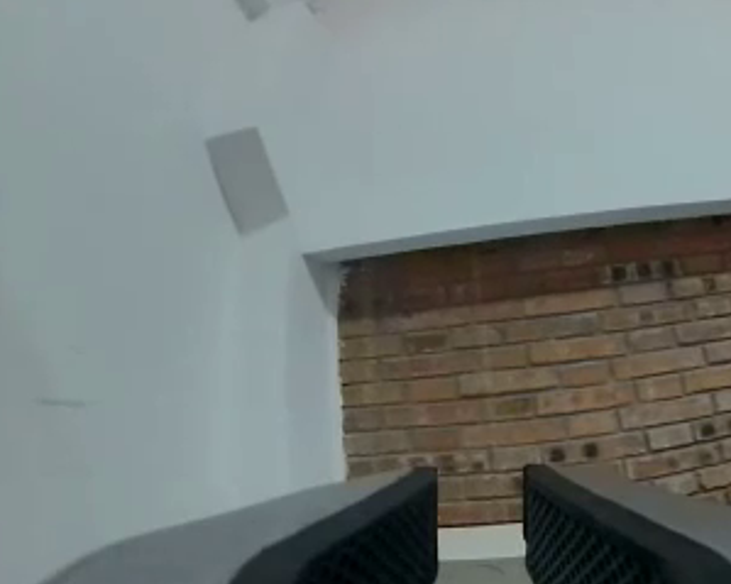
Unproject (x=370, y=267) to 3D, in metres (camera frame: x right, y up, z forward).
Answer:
(0.012, 0.066, 1.004)

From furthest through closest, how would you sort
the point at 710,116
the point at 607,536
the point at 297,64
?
the point at 297,64
the point at 710,116
the point at 607,536

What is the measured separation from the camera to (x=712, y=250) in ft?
2.164

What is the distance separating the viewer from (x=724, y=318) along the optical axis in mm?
612

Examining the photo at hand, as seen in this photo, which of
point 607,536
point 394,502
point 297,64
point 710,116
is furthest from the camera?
point 297,64

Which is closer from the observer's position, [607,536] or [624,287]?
[607,536]

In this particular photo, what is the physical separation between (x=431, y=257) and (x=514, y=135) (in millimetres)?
373

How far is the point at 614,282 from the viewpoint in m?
0.749

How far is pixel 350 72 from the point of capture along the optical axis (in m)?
1.022

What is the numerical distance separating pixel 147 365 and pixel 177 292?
156 mm

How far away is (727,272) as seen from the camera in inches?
24.88

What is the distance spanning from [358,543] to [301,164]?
96.8 centimetres

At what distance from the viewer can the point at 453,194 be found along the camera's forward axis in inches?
31.44

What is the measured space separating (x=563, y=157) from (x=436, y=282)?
0.436m

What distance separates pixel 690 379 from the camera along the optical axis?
619 millimetres

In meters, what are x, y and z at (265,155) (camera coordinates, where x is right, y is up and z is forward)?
(-0.230, 0.298, 0.814)

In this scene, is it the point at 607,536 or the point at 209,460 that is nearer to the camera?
the point at 607,536

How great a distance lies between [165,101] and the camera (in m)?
0.727

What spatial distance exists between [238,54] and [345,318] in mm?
777

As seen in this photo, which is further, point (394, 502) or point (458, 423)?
point (458, 423)

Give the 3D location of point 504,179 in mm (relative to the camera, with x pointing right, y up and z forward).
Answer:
(302, 257, 761)

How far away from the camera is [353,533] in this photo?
0.076m

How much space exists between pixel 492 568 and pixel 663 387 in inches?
22.54
